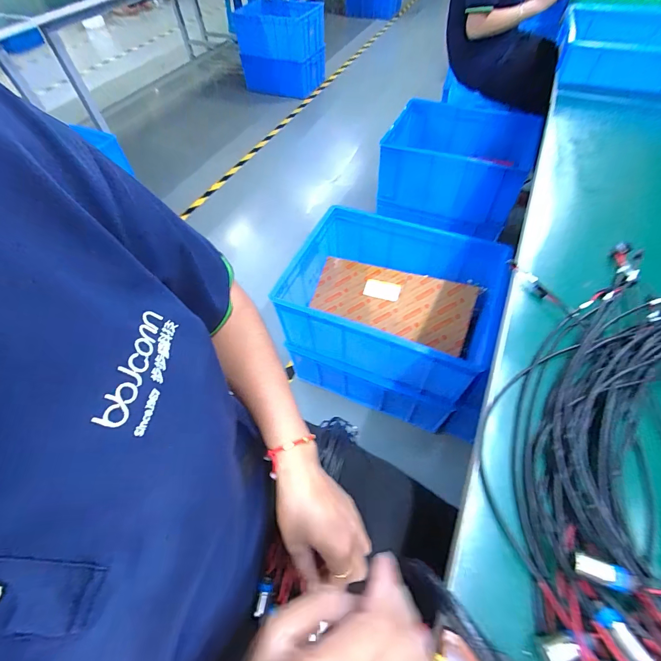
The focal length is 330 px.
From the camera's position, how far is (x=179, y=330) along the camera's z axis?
22.9cm

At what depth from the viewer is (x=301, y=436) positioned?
356mm

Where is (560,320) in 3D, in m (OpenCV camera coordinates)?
(0.284, -0.013, 0.409)

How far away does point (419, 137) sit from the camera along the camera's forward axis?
1451mm

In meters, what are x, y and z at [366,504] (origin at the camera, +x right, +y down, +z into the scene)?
(0.050, 0.236, 0.450)

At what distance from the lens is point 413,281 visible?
95.8cm

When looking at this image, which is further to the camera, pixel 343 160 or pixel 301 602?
pixel 343 160

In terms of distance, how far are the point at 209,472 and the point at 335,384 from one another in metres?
0.874

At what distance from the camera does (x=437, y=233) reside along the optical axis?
3.062 feet

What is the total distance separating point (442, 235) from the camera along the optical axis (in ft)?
3.059

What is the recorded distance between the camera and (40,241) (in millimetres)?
162

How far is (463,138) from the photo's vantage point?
1402 millimetres

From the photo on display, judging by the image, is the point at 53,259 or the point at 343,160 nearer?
the point at 53,259

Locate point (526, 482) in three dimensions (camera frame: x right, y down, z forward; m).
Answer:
(0.183, 0.142, 0.308)

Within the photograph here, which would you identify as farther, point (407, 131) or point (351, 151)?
point (351, 151)

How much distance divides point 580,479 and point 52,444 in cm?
39.0

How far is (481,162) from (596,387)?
1.051m

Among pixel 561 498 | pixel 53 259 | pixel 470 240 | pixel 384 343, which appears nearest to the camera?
pixel 53 259

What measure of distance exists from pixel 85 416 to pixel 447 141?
165.4 cm

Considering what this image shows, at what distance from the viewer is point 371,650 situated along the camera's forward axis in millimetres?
178

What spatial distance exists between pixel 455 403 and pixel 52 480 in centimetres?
83.9

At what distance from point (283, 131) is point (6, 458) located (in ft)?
7.812

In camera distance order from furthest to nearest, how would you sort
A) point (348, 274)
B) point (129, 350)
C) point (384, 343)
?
point (348, 274)
point (384, 343)
point (129, 350)
